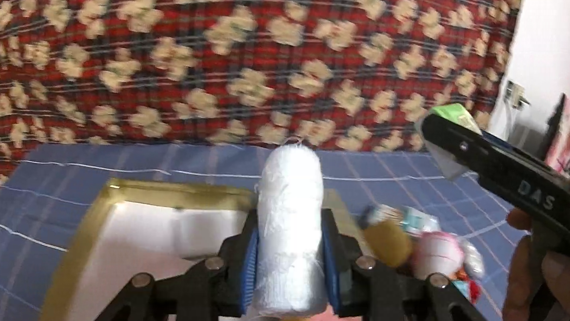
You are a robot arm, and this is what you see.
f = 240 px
From the image, the width of the white gauze roll near 291,286 is estimated at 2.6 centimeters.
Of the two, the white gauze roll near 291,286 and the blue checked sheet near 393,178, the farther is the blue checked sheet.
The direct distance between the blue checked sheet near 393,178 and the white gauze roll near 291,286 works out to 44.0 centimeters.
